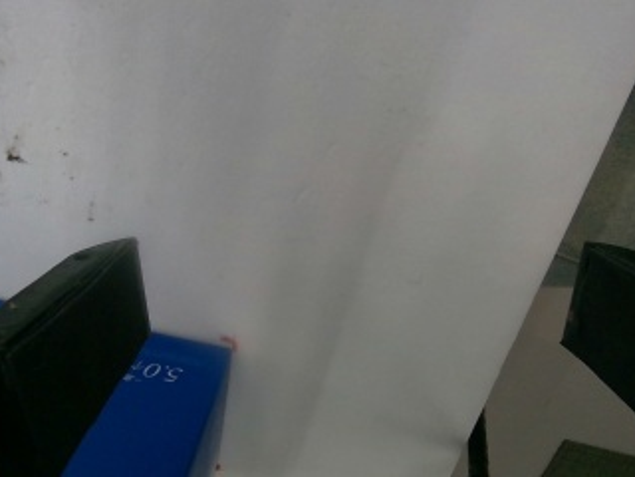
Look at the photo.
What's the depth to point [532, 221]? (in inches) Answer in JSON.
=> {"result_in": 7.9}
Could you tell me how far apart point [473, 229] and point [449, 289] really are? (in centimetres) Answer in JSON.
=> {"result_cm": 3.3}
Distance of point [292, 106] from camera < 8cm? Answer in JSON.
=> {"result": false}
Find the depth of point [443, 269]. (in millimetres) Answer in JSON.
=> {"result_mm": 210}
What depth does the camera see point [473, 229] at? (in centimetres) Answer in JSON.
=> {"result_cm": 20.2}
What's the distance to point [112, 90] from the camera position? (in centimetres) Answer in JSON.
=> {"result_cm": 18.2}
